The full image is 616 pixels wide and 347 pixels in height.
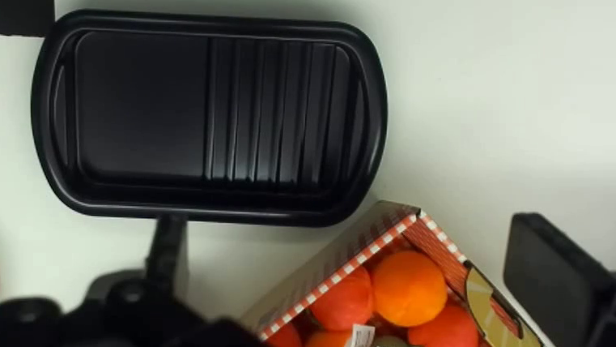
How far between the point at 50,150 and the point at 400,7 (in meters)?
0.277

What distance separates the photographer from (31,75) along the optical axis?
1.395 feet

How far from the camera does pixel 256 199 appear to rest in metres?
0.461

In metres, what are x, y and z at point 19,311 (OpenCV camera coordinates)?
(-0.051, 0.025, 0.101)

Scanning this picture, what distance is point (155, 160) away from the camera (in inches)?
17.74

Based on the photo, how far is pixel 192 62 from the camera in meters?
0.429

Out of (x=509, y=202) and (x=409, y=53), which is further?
(x=509, y=202)

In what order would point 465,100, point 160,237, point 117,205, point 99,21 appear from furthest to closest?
point 465,100 > point 117,205 > point 99,21 > point 160,237

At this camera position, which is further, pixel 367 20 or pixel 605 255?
pixel 605 255

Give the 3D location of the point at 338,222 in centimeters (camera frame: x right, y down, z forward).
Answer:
(2.2, 3.7, 46.1)

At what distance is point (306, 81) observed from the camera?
443 mm

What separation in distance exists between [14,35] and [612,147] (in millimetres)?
462

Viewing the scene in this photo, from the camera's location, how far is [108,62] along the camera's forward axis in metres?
0.422

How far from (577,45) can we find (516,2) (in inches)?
2.25

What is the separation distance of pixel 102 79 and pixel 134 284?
34.6 cm

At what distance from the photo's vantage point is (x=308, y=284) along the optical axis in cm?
42.1

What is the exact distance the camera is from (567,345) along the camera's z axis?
142 millimetres

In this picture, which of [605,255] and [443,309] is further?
[605,255]

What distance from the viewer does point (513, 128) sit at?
1.572 ft

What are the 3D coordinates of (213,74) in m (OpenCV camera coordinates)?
(-0.070, -0.073, 0.434)

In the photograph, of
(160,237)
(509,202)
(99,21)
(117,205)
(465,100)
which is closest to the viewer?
(160,237)

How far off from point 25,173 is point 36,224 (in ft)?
0.146
